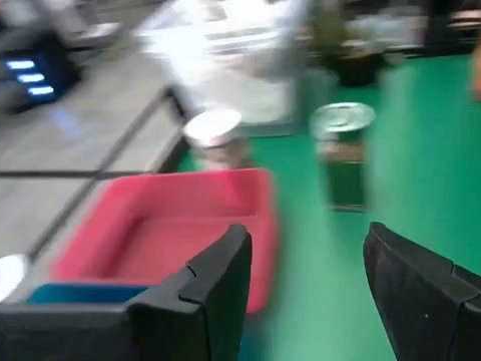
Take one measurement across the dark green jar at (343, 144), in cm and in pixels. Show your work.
Actual span ≈ 11.2 cm
Endpoints: (343, 102), (343, 210)
Span in pixels = 210 - 102 = 108 px
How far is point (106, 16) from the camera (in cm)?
387.5
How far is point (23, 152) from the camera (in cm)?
229.3
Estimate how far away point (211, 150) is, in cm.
31.8
